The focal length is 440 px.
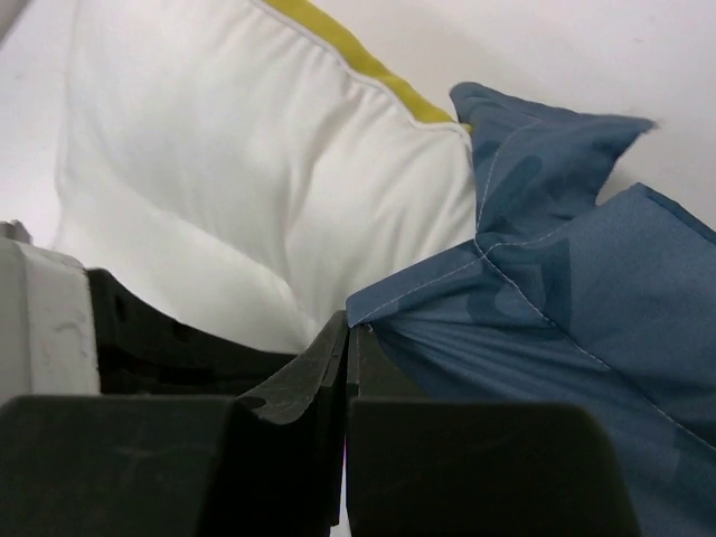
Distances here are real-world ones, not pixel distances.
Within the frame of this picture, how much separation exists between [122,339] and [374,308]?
7.3 centimetres

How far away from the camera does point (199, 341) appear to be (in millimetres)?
155

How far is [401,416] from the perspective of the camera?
3.3 centimetres

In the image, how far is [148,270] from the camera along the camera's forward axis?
0.368 metres

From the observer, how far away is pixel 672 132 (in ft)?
1.010

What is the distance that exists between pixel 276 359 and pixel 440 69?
27.6 centimetres

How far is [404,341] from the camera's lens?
0.496 feet

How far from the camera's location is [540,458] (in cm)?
3.1

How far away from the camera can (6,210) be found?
457mm

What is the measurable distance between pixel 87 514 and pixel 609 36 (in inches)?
15.80

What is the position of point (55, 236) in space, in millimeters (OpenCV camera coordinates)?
(-315, -29, 437)

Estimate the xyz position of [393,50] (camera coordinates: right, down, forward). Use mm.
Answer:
(21, -179, 365)

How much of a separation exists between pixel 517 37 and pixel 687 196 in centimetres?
17.2

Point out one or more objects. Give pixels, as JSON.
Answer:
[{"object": "pale-lettered pillowcase", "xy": [559, 347]}]

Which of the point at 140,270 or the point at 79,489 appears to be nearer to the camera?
the point at 79,489

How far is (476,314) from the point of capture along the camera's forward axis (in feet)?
0.528

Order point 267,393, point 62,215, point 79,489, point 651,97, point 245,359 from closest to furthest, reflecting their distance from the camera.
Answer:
1. point 79,489
2. point 267,393
3. point 245,359
4. point 651,97
5. point 62,215

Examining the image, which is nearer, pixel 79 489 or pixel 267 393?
pixel 79 489
